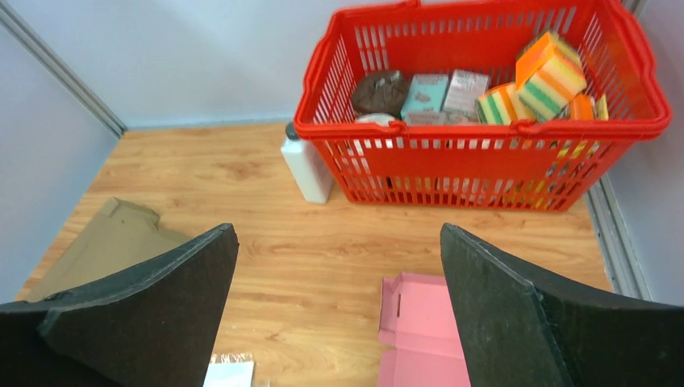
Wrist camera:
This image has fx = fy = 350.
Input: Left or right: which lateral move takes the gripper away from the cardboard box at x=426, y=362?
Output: left
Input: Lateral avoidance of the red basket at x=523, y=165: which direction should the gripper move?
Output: left
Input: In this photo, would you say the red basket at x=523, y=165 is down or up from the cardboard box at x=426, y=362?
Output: up
